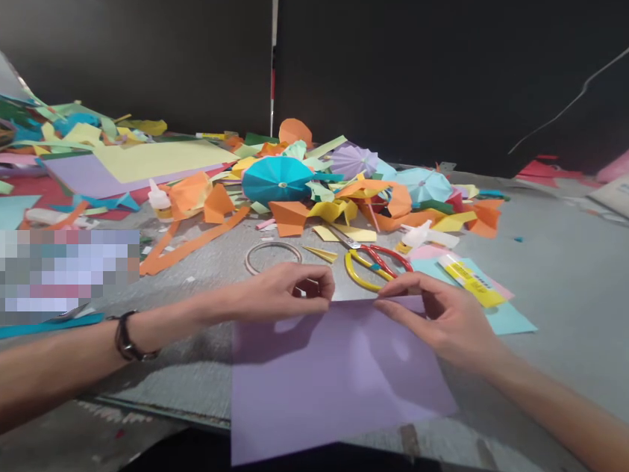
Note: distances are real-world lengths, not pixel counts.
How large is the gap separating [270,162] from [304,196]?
0.106 meters

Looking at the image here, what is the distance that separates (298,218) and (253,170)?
0.461ft

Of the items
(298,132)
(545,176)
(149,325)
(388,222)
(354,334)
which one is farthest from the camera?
(545,176)

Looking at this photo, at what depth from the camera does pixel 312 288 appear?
0.316 metres

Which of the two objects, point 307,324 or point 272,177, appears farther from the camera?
point 272,177

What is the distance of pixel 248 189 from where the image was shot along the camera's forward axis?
0.429m

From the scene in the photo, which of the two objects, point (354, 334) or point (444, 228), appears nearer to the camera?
point (354, 334)

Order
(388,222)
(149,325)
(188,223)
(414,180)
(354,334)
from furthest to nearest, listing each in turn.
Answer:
1. (414,180)
2. (388,222)
3. (188,223)
4. (354,334)
5. (149,325)

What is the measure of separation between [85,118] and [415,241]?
0.928 metres

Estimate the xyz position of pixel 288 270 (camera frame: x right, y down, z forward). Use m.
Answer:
(-0.028, 0.048, 0.255)

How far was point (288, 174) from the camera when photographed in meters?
0.432

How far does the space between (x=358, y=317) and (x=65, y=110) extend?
101.5 cm

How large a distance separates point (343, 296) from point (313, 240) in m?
0.131

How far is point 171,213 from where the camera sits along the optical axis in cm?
39.3

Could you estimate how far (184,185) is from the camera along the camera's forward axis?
37.7cm

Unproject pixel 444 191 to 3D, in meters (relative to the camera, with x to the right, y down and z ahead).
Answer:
(0.288, -0.135, 0.548)

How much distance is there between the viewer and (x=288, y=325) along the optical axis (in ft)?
0.924

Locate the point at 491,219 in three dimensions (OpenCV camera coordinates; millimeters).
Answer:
(386, -51, 553)

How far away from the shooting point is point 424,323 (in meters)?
0.238

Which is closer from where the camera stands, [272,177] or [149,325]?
[149,325]

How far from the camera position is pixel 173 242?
373 millimetres

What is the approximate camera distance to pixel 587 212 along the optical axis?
69.7 centimetres

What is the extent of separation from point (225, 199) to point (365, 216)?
0.909 feet
